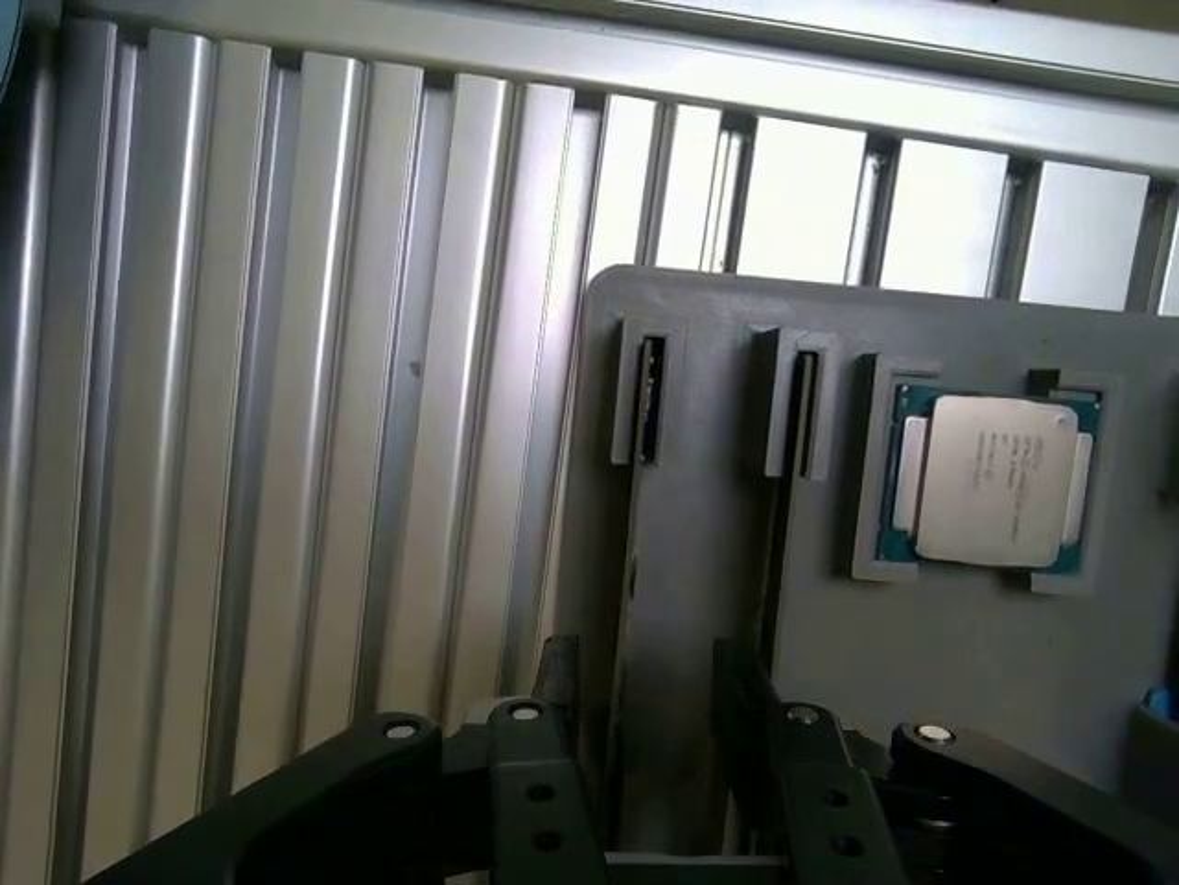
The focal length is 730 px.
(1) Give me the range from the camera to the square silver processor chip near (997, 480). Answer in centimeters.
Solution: ~18.0 cm
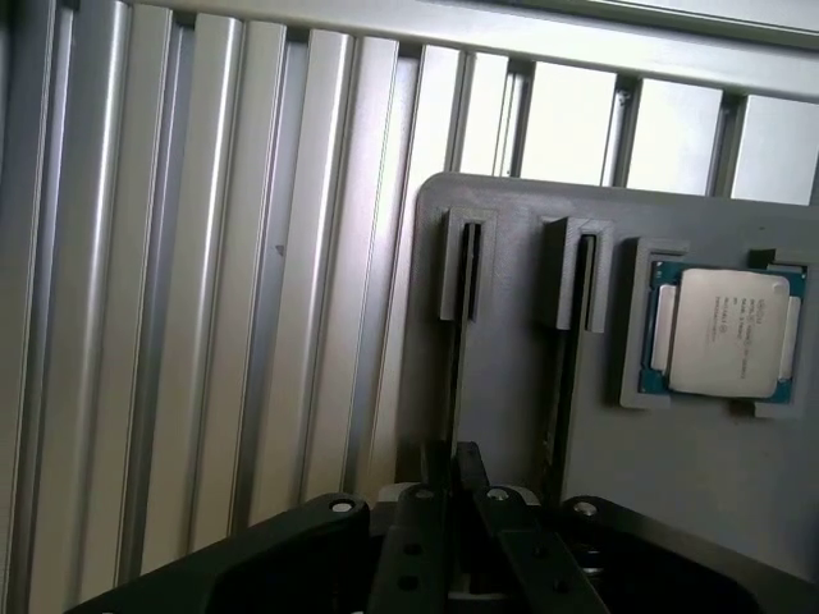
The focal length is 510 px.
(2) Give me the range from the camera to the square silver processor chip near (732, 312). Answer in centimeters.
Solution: ~16.3 cm
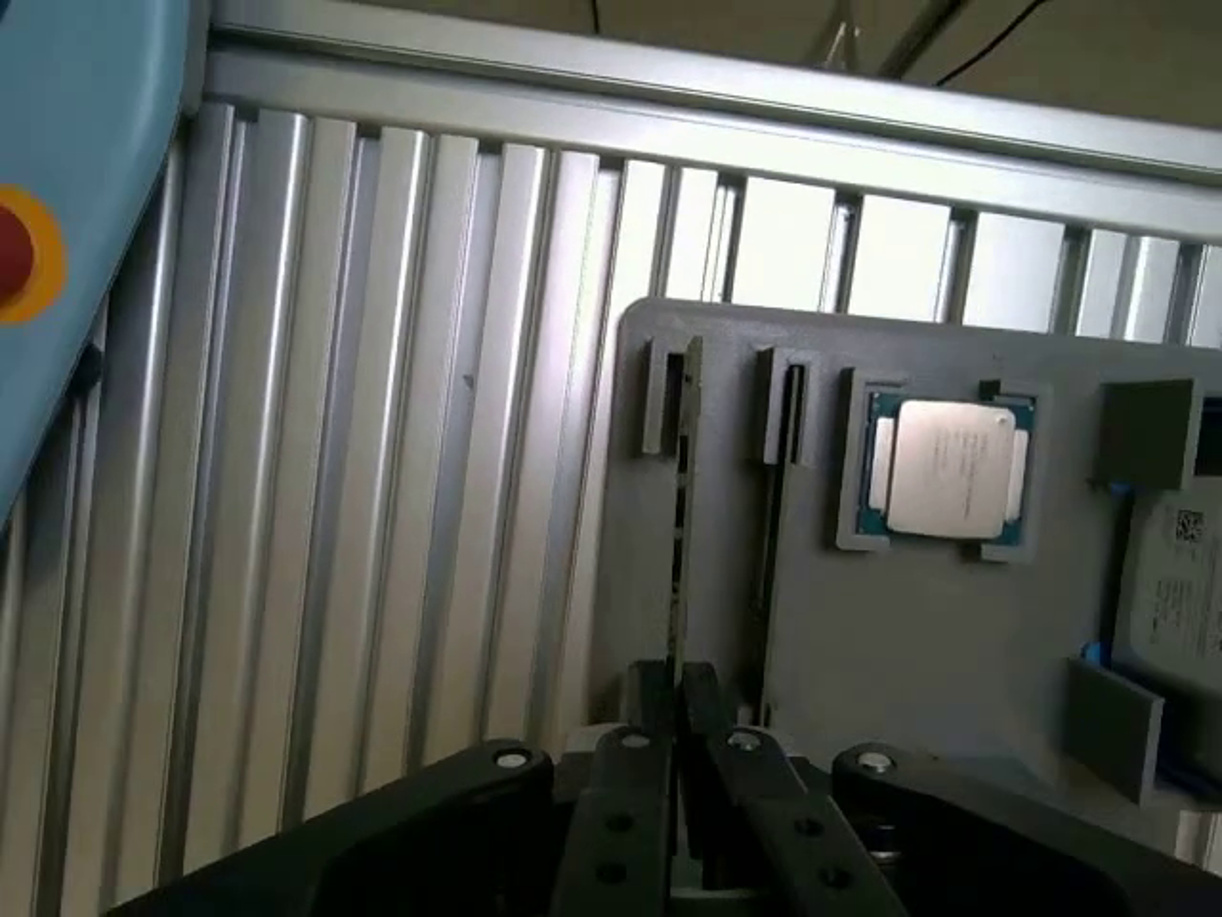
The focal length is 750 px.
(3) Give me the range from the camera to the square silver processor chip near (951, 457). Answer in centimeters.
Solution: ~23.0 cm
